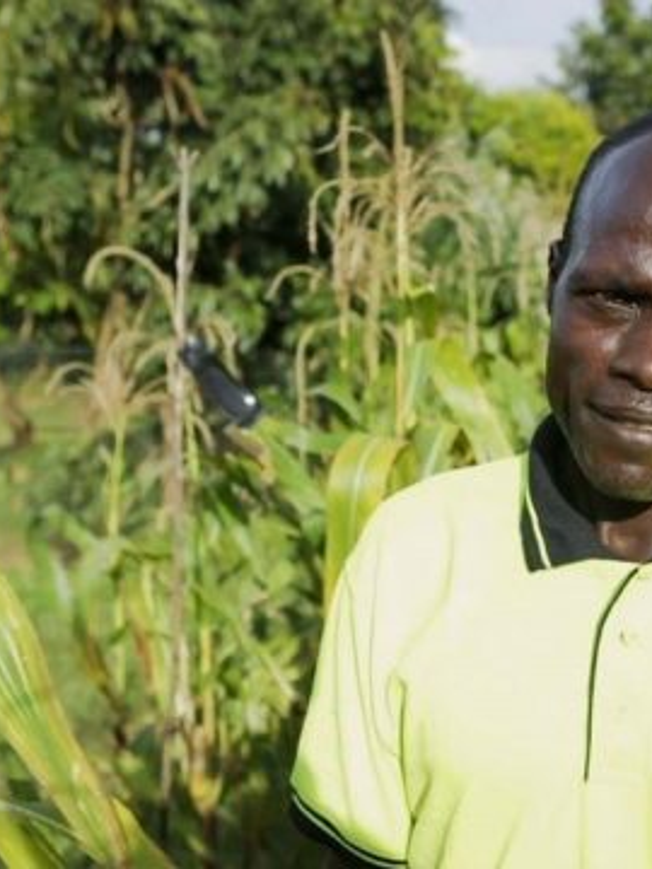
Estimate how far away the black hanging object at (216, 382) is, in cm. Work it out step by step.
Edges: (180, 349), (255, 422)
Real size ≈ 15.9 cm
Size in pixels = sqrt((255 - 180)^2 + (422 - 349)^2) = 105 px
Focal length ≈ 1460 px
Distance from the camera = focal length * real size / size in pixels = 1460 * 15.9 / 105 = 221.1 cm
